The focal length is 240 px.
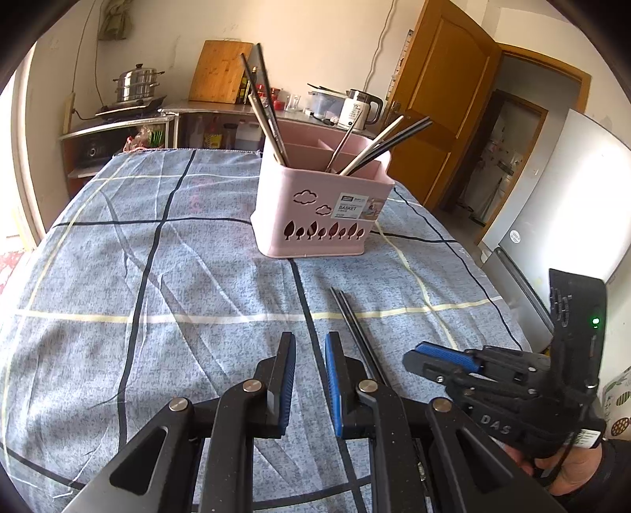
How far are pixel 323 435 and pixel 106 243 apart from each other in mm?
311

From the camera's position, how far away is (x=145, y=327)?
6.76 inches

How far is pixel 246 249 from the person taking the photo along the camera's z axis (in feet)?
0.913

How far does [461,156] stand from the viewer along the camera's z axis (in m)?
1.480

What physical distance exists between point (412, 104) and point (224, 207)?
4.800 ft

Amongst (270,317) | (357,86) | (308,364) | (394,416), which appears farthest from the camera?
(357,86)

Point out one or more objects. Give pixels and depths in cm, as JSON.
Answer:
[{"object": "blue checked cloth", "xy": [138, 276], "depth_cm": 20.2}, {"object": "pink basket", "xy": [322, 213], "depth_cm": 26.6}]

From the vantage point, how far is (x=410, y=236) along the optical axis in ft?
1.358

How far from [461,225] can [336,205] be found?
325.8cm

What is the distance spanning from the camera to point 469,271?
15.29 inches

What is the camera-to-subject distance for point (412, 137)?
51.79 inches

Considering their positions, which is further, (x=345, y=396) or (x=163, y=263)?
(x=163, y=263)

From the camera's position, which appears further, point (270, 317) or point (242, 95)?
point (242, 95)

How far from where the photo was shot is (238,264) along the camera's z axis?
9.81 inches

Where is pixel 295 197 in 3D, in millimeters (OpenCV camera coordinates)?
(-17, -80, 236)

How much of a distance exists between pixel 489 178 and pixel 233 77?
11.934ft

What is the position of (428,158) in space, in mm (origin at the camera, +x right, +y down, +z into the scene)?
(831, -846, 1459)

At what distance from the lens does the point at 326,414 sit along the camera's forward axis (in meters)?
0.168
